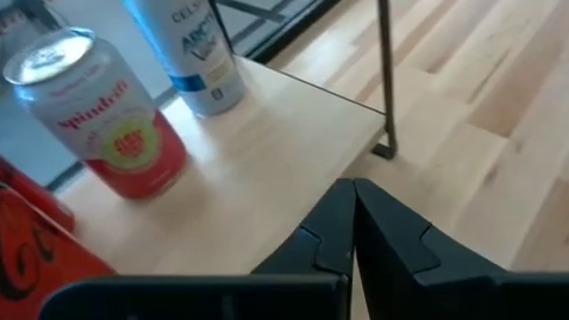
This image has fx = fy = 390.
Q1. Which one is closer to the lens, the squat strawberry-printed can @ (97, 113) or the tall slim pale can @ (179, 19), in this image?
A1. the squat strawberry-printed can

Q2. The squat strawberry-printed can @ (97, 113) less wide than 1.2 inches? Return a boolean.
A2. false

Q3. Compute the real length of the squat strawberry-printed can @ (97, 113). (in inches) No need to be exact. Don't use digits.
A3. five inches

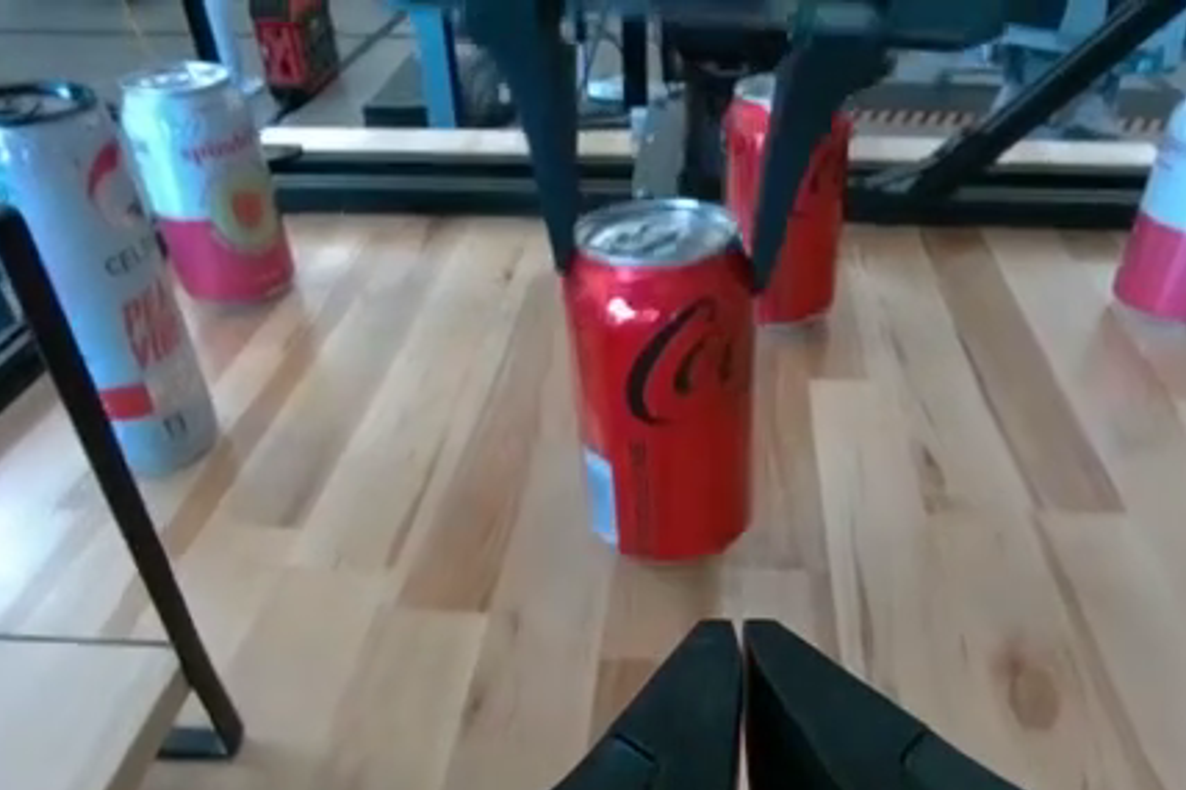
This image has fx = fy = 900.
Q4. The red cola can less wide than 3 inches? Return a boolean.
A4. true

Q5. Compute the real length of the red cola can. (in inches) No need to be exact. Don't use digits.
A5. five inches

